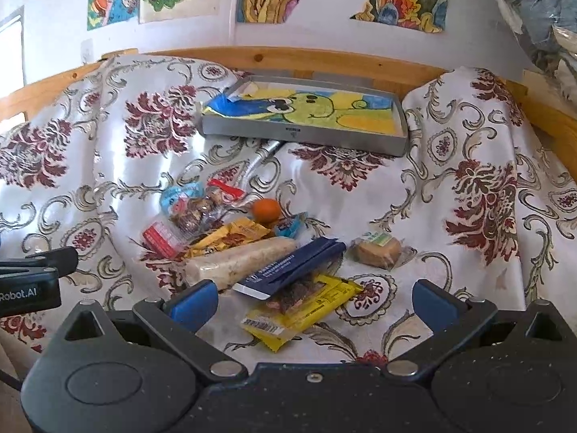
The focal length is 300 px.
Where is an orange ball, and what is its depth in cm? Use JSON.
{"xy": [266, 211], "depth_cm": 40.0}
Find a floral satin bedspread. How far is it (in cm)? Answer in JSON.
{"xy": [495, 221], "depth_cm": 30.5}
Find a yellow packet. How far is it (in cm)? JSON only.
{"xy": [243, 231], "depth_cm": 37.5}
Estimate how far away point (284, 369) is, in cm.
5.6
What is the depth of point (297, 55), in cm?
63.9
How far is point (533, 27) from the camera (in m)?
0.368
